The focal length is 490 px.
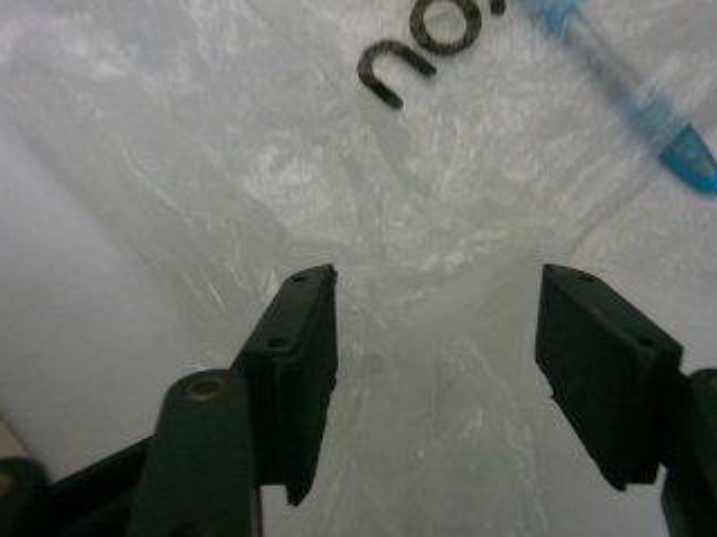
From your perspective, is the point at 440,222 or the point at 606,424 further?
the point at 440,222

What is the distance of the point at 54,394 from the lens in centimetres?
16.5

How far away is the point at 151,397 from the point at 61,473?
0.03 meters

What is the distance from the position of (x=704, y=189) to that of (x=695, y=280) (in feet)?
0.12

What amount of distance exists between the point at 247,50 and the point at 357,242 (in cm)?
9.4

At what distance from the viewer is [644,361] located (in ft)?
0.22

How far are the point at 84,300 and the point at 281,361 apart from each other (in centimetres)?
13.1

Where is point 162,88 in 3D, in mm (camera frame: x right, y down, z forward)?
(-76, -71, 196)

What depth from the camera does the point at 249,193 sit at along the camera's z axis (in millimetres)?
180

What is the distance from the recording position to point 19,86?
0.665 ft

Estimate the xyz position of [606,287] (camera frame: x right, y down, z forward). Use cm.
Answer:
(4.8, 0.4, 9.0)

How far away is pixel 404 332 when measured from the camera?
160mm

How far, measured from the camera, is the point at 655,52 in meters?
0.18

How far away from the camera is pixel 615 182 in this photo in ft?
0.55

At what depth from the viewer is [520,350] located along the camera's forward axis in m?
0.15

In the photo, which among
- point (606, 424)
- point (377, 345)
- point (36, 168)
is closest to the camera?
point (606, 424)

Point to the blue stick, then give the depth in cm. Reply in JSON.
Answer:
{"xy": [641, 110], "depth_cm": 17.4}

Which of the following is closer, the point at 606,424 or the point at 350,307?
the point at 606,424
